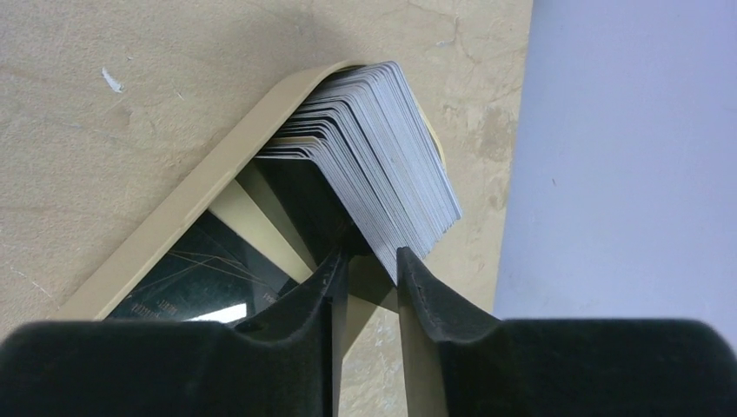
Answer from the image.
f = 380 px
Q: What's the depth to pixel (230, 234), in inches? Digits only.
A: 6.7
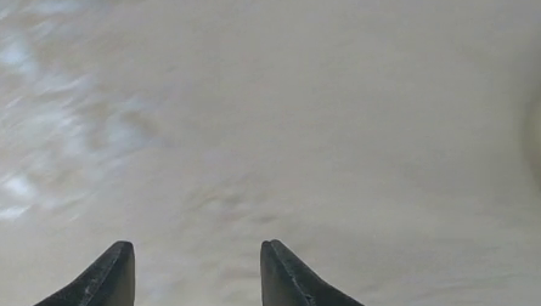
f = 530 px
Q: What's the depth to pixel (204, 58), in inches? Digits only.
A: 11.4
